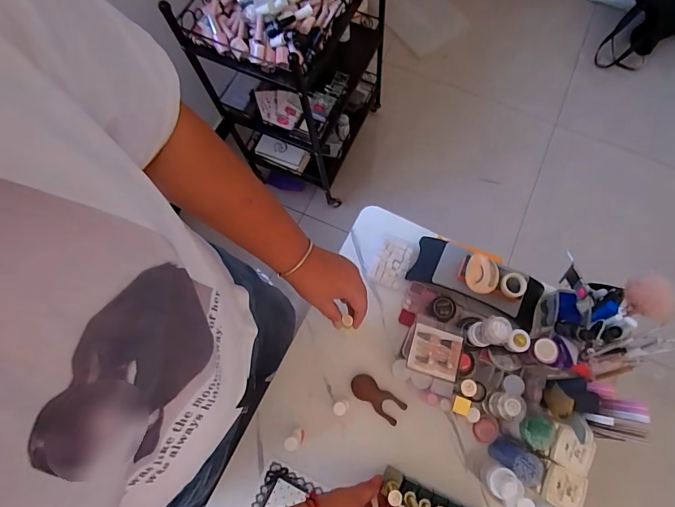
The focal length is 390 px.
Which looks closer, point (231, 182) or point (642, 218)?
point (231, 182)

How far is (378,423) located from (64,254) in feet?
1.645

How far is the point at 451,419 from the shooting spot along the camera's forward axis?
58.6 centimetres

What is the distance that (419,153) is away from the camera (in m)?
1.674

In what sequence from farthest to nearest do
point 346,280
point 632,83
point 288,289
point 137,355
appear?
1. point 632,83
2. point 288,289
3. point 346,280
4. point 137,355

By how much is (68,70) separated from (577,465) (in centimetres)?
63.1

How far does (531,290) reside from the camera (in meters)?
0.614

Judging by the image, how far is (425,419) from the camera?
585 millimetres

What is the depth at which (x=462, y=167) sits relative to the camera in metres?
1.639

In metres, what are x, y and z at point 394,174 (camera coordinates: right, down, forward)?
(0.257, -0.347, 1.680)

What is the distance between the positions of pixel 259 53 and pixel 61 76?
72.2 cm

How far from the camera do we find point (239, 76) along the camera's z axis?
43.25 inches

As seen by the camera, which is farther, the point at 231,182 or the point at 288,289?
the point at 288,289

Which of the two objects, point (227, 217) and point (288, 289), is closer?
point (227, 217)

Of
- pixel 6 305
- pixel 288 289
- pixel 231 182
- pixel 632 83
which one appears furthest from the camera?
pixel 632 83

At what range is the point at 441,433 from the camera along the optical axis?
58.0 centimetres

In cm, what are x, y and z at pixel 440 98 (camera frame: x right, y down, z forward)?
(45.2, -67.3, 164.6)

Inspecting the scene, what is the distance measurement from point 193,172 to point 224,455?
1.341 feet

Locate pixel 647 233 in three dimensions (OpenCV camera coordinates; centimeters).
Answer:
(128.8, -8.5, 149.7)

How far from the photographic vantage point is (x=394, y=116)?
1666mm

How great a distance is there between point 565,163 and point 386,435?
1.458 metres

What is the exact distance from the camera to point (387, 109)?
5.425 feet

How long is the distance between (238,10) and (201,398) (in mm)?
907
